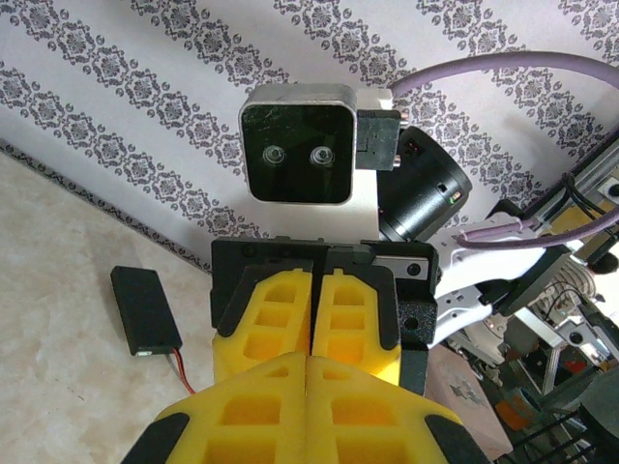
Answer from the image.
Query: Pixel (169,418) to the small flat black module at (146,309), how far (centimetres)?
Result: 51.4 cm
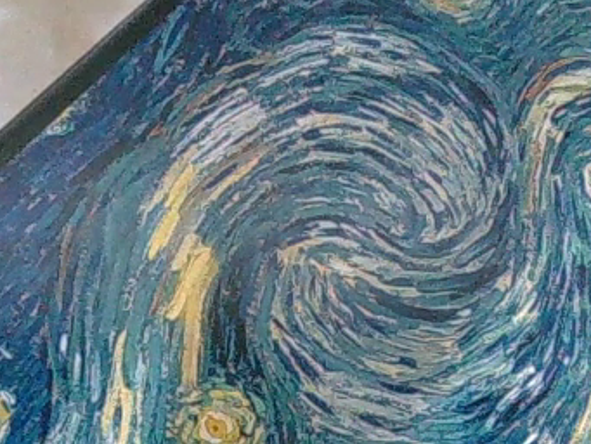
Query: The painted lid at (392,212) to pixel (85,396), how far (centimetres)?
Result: 5.6 cm
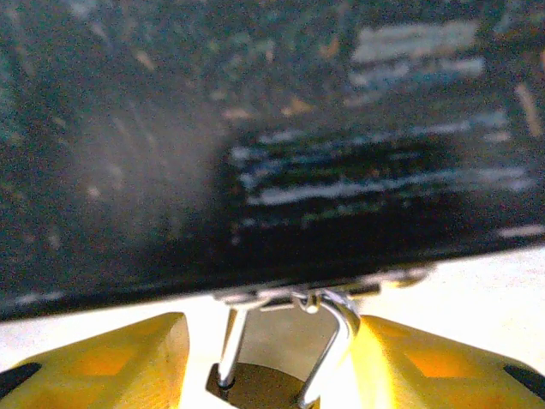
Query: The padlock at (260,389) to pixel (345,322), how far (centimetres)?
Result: 3.9 cm
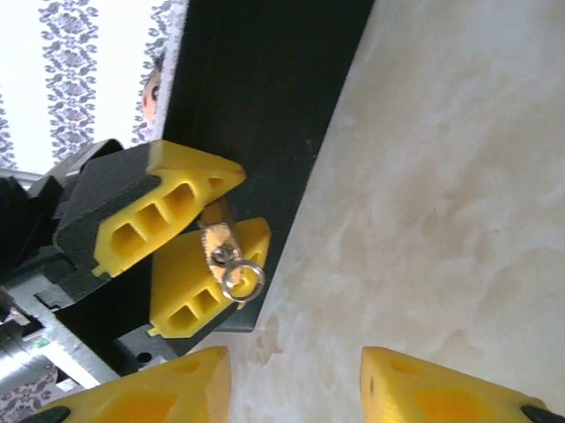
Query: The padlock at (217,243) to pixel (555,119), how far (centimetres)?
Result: 10.9 cm
